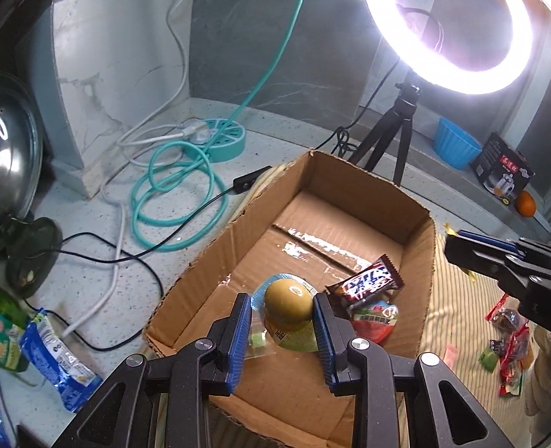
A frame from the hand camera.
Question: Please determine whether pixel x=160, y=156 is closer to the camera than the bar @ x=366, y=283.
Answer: Nope

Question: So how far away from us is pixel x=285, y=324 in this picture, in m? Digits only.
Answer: 0.108

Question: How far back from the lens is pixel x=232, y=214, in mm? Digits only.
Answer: 278

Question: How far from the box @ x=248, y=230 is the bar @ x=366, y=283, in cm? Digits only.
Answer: 12.1

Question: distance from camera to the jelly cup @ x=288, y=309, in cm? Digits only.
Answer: 10.7

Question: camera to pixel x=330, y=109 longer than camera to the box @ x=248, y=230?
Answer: Yep

